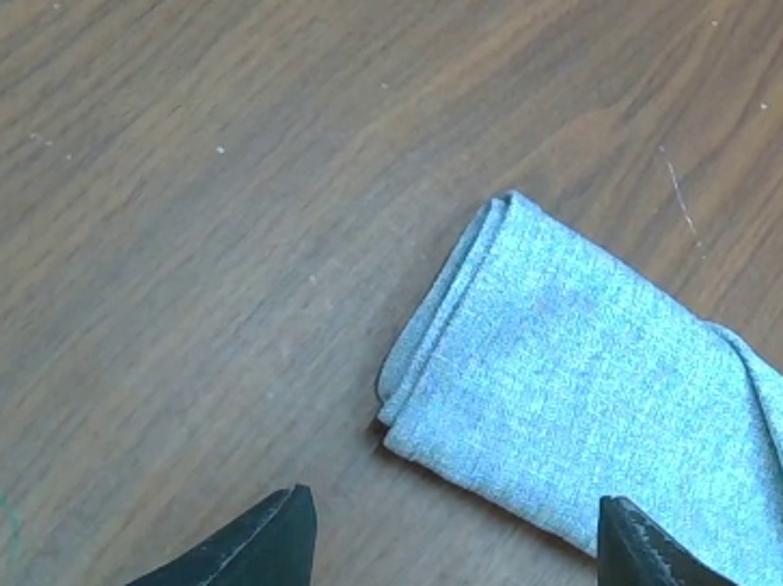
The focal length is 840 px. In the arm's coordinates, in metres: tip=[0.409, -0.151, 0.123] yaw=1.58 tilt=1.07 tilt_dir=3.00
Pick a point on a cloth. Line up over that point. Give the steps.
Cloth: at (551, 380)
Where the gripper would land: (366, 531)
Offset right in the image ≈ 0.051 m
Offset up in the image ≈ 0.045 m
Image right, in the arm's axes = (cos(yaw), sin(yaw)) = (cos(1.58), sin(1.58)) = (-0.009, 1.000)
Image up, in the arm's axes = (-sin(yaw), cos(yaw)) = (-1.000, -0.009)
Move = offset right × image right + offset up × image up = 0.051 × (-0.009, 1.000) + 0.045 × (-1.000, -0.009) = (-0.045, 0.051) m
Goal = tip + move = (0.409, -0.151) + (-0.045, 0.051) = (0.364, -0.100) m
Length of the move = √((-0.045)² + 0.051²) = 0.068 m
Lined up before the move (within 0.02 m)? 0.068 ≥ 0.02, so no
